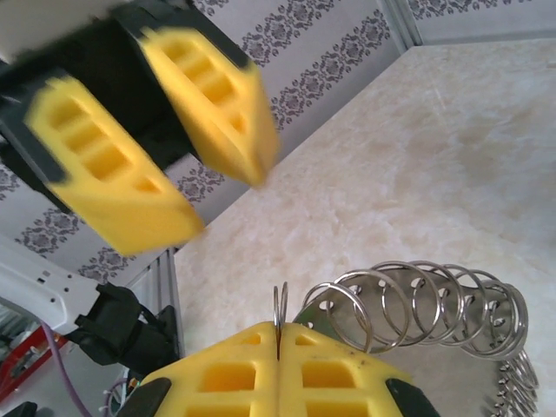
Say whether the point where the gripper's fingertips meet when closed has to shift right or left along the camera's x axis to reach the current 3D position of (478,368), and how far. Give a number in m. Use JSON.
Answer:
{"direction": "right", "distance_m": 0.123}

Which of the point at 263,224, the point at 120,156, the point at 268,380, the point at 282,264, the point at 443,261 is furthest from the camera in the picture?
the point at 263,224

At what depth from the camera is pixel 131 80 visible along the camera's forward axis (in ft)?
0.461

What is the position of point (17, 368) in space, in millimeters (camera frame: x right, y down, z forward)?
(-614, 370, 798)

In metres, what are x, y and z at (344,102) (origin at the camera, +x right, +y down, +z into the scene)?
(0.156, -0.257, 0.802)

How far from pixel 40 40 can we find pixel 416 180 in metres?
0.431

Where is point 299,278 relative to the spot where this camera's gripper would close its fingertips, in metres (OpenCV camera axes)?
(0.028, 0.055, 0.372)

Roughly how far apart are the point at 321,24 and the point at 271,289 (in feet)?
1.882

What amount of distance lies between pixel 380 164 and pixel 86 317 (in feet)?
1.514

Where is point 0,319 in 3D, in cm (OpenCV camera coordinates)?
(-93.2, 35.9, 113.5)

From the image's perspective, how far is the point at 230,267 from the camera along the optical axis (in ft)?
1.924

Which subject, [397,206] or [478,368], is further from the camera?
[397,206]

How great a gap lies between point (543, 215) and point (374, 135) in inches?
12.52

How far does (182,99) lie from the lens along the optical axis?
0.385 ft

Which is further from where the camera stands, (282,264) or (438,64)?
(438,64)

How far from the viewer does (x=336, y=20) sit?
73.1 centimetres

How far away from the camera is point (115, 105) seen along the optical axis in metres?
0.142

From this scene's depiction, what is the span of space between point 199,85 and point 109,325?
425mm

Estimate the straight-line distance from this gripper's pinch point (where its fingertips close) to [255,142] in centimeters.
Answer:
5.7

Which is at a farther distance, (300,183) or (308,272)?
(300,183)

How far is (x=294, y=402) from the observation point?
0.057m

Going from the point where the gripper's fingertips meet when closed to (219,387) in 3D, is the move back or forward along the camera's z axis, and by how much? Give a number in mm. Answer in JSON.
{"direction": "back", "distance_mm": 23}

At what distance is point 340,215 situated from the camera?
50.3 centimetres

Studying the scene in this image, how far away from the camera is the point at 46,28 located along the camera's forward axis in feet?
0.400

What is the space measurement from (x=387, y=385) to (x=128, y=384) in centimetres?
58.7

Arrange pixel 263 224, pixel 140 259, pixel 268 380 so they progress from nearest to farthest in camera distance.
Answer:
pixel 268 380 < pixel 263 224 < pixel 140 259

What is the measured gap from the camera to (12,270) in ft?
1.253
